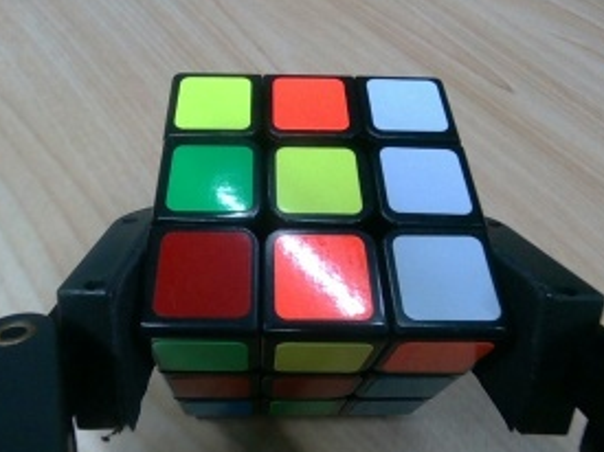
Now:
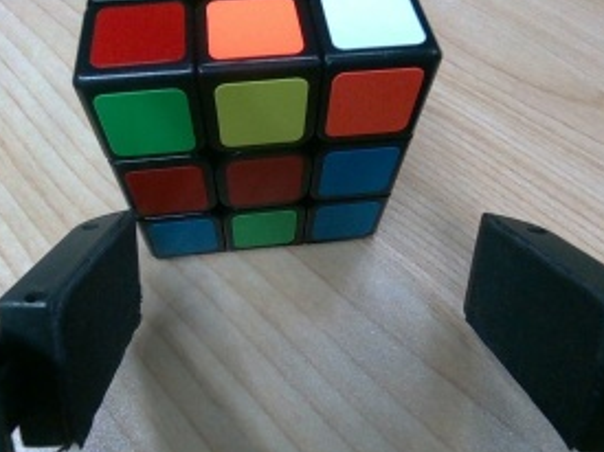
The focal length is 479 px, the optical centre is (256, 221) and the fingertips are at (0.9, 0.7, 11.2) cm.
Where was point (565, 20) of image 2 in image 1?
[564, 209]
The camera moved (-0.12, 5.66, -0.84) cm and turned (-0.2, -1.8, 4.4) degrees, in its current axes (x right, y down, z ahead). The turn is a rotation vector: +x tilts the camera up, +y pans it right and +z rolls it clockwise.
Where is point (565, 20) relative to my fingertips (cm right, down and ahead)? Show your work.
In image 1: (564, 209)
Lens distortion: small
With the camera's turn undone = (564, 209) rotated by (0.2, 1.8, -4.4) degrees = (584, 182)
Shift in y = 182 - 20 = 162 px
Pixels from centre = 182 - 221 = -39 px
Depth = (focal length * move down - pixels from centre * move ahead) / shift = (479 * 5.66 - (-39) * (-0.84)) / 162 = (2711.14 - 32.76) / 162 = 2678.38 / 162 = 16.5 cm
Right of the camera ~ 10.8 cm
Down from the camera ~ -7.0 cm
Offset = (right, down, depth) - fingertips = (10.8, -7.0, 16.5) - (0.9, 0.7, 11.2) = (9.9, -7.7, 5.3) cm
Between the fingers? no
